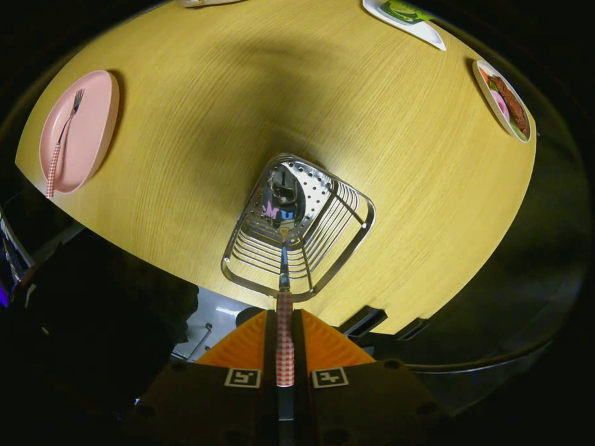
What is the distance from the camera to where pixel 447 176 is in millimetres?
214

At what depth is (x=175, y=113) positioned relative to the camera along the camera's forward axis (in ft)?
0.54

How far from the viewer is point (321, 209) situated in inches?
8.80

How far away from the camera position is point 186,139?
0.592ft

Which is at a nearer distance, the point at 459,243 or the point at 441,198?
the point at 441,198

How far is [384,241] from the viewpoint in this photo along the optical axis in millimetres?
249

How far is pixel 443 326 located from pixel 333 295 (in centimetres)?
67.5

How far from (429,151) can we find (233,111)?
22.0 centimetres

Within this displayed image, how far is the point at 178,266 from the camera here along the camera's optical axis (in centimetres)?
25.1

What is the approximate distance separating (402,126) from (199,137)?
8.43 inches

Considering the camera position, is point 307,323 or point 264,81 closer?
point 307,323

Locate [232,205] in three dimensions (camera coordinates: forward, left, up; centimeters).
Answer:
(21.8, 6.9, 2.1)

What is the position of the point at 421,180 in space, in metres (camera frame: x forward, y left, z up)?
(0.216, -0.148, 0.059)

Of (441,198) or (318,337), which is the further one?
(441,198)

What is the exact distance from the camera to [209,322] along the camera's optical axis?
1294 mm

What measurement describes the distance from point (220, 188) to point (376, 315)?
328 mm

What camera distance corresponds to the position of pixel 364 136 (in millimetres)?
191

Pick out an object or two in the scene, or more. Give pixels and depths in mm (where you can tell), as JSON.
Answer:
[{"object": "spoon", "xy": [283, 250]}, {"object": "wire cutlery holder", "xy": [349, 232]}, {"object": "wooden table", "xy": [229, 96], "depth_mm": 166}, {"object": "pink plate", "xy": [92, 123]}, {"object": "fork", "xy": [58, 146]}]
